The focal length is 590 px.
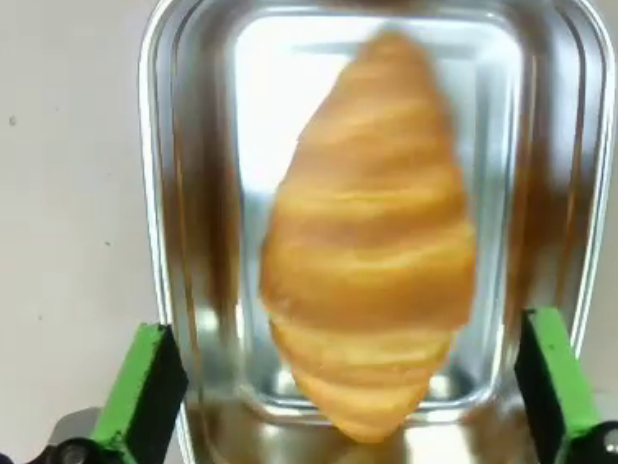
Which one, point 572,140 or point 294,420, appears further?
point 294,420

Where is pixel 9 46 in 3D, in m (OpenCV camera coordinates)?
(-0.116, -0.070, 0.199)

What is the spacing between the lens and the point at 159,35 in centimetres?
14.4

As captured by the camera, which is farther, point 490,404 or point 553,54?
point 490,404

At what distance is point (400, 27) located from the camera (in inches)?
7.43

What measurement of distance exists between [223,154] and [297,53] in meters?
0.044

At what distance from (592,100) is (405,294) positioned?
0.253 ft

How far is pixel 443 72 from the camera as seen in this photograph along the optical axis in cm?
19.6

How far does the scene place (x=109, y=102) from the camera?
0.204 metres

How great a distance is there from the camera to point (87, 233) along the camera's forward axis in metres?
0.224

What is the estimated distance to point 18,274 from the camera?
23.3 cm

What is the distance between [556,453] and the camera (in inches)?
3.84

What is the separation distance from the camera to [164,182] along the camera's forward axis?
16.2 cm

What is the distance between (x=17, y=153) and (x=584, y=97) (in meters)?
0.204

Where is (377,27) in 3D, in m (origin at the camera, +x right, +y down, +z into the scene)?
(0.023, -0.068, 0.189)

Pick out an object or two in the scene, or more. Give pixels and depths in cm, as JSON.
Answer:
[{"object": "bread", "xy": [369, 251], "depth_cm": 16.7}, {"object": "container", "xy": [171, 292], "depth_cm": 17.1}]

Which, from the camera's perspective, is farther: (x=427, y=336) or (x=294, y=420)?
(x=294, y=420)
